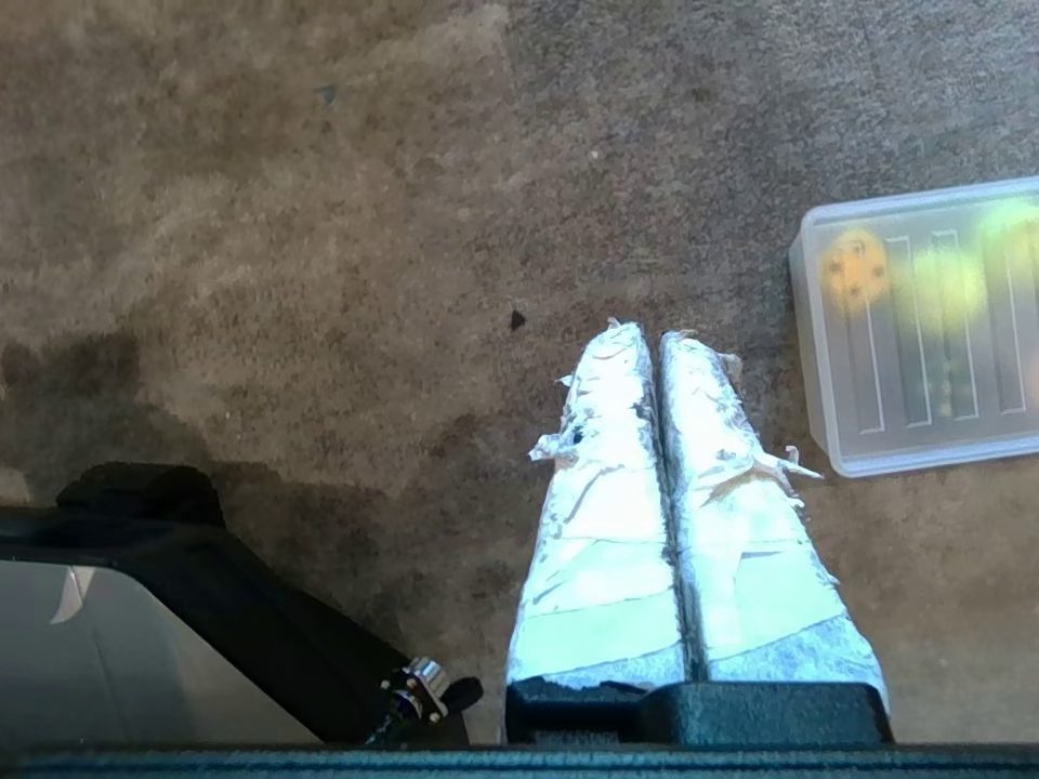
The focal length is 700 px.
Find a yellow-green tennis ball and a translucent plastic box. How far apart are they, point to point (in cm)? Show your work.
Yellow-green tennis ball: at (1018, 228), depth ≈ 48.6 cm
Translucent plastic box: at (1009, 299), depth ≈ 49.0 cm
Gap in the image plane ≈ 4.9 cm
Depth gap = 49.0 - 48.6 = 0.4 cm
Distance = sqrt(gap in the image plane^2 + depth gap^2) = sqrt(4.9^2 + 0.4^2) = 4.9 cm
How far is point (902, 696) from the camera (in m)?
0.566
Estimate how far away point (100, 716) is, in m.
0.318
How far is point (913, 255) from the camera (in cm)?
48.7
